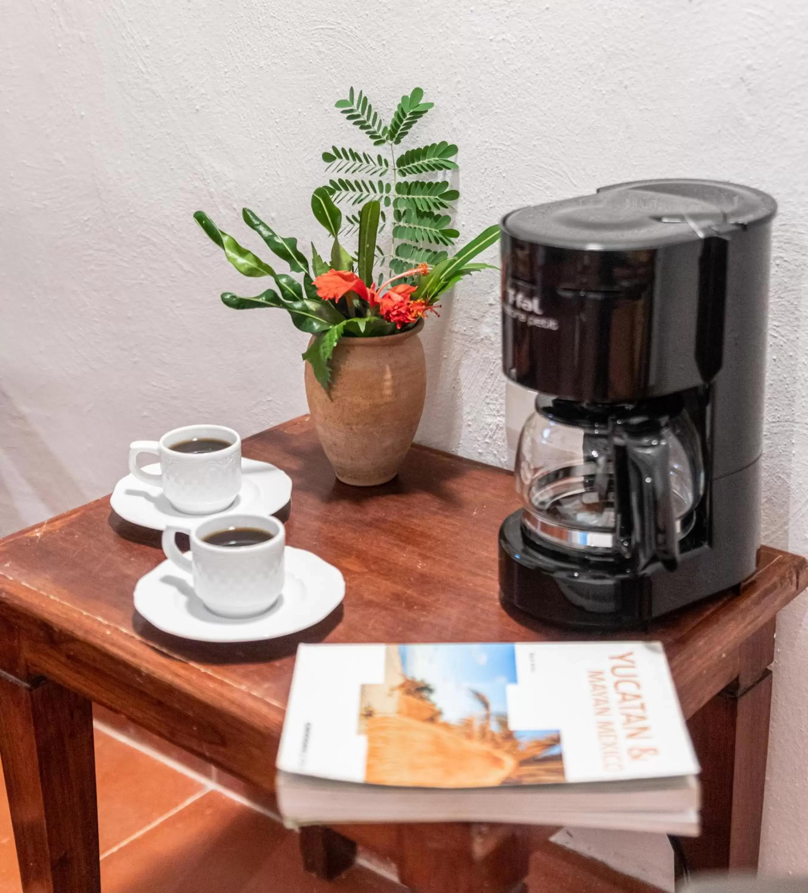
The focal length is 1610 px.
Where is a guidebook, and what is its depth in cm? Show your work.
Pixel: (488, 735)
Edges: (285, 731), (688, 742)
Apparent size = sqrt((688 - 285)**2 + (742 - 731)**2) = 403 px
True size ~ 21.4 cm
Distance from the camera = focal length * true size / apparent size = 1610 * 21.4 / 403 = 85.5 cm
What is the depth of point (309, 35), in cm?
119.5
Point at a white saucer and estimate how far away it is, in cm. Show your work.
Pixel: (274, 622)
Edges: (138, 610), (344, 594)
Apparent size = sqrt((344 - 138)**2 + (610 - 594)**2) = 207 px
True size ~ 12.5 cm
Distance from the camera = focal length * true size / apparent size = 1610 * 12.5 / 207 = 97.2 cm
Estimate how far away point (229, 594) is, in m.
0.95
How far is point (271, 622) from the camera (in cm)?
95.6
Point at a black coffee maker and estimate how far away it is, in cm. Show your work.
Pixel: (635, 397)
Edges: (613, 626), (656, 183)
Apparent size = sqrt((656 - 613)**2 + (626 - 183)**2) = 445 px
True size ~ 25.4 cm
Distance from the camera = focal length * true size / apparent size = 1610 * 25.4 / 445 = 91.9 cm
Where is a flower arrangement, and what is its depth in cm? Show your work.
Pixel: (368, 264)
Edges: (296, 326), (443, 144)
Apparent size = sqrt((443 - 296)**2 + (326 - 144)**2) = 234 px
True size ~ 16.4 cm
Distance from the camera = focal length * true size / apparent size = 1610 * 16.4 / 234 = 112.8 cm
